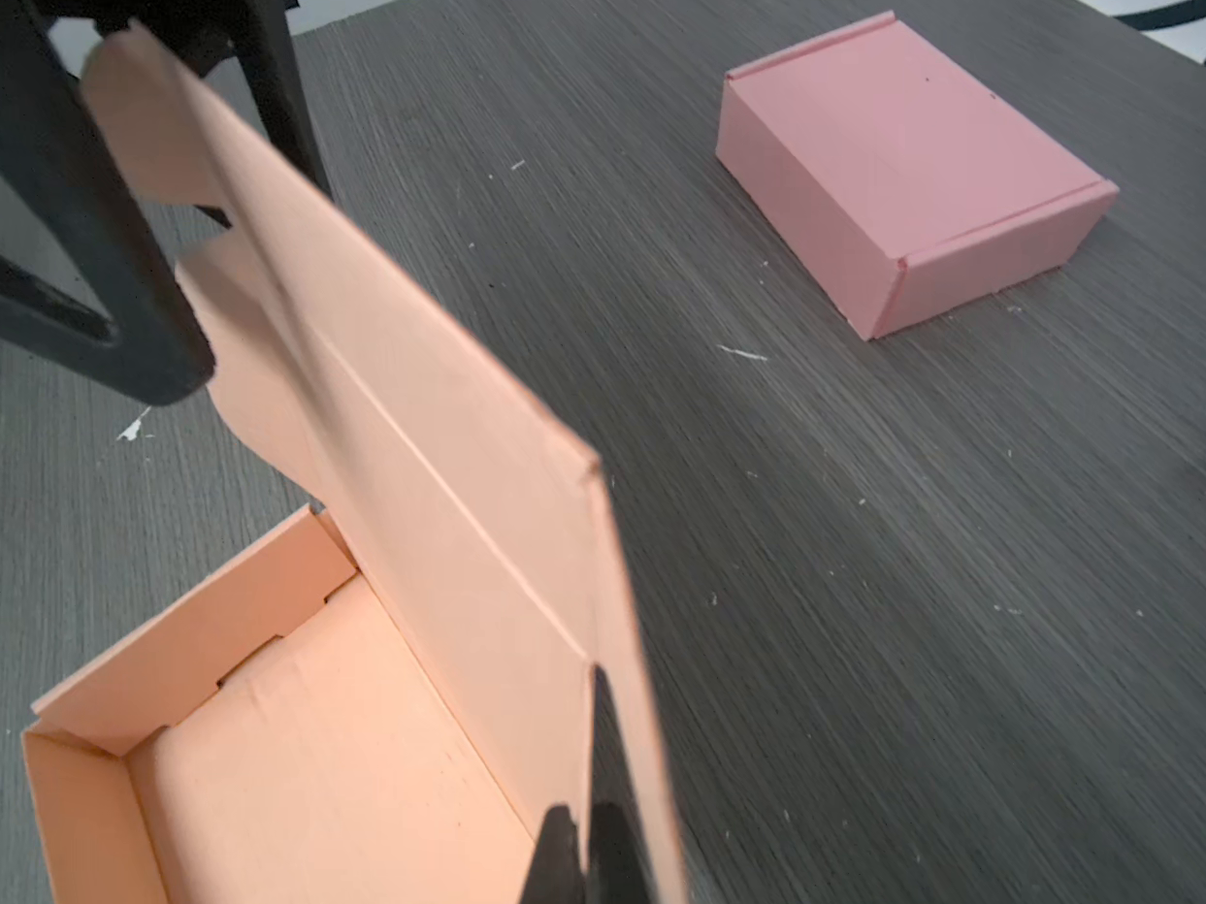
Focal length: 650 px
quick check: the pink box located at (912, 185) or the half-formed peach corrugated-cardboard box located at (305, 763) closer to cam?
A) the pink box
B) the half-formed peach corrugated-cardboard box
B) the half-formed peach corrugated-cardboard box
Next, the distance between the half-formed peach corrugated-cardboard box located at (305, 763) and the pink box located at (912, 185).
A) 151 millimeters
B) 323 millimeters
B) 323 millimeters
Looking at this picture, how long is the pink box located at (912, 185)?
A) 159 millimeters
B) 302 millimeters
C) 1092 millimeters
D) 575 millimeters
A) 159 millimeters
